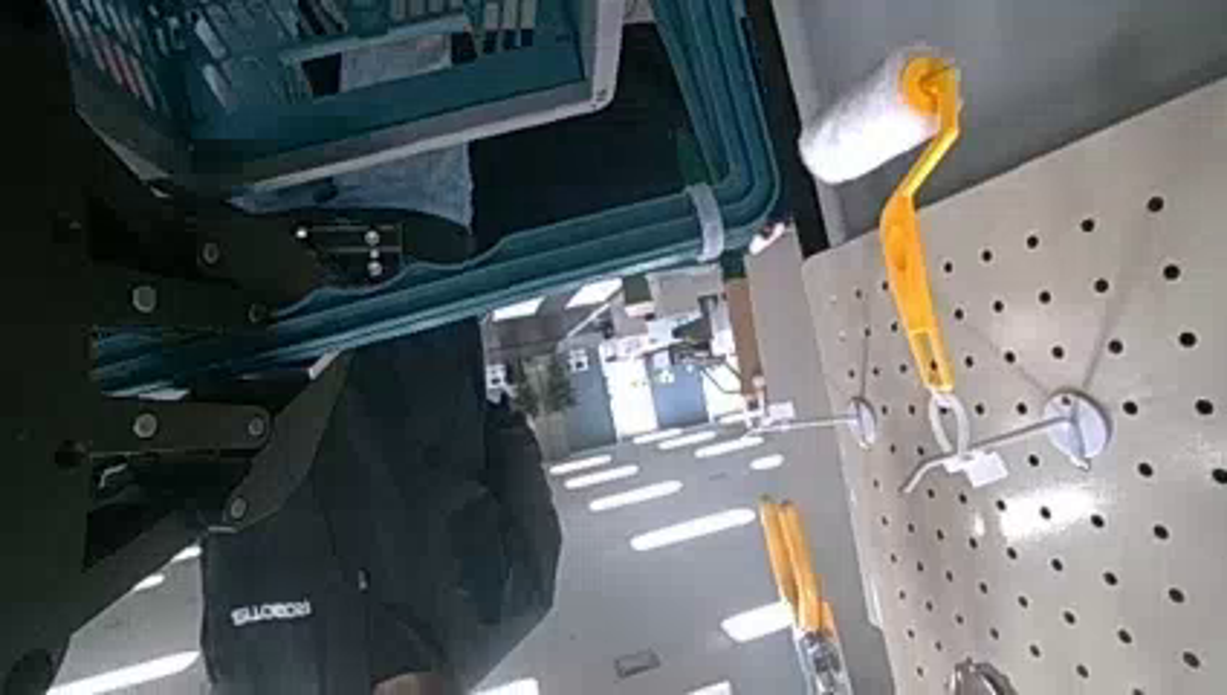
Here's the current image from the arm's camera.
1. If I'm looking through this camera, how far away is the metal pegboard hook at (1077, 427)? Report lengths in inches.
12.2 in
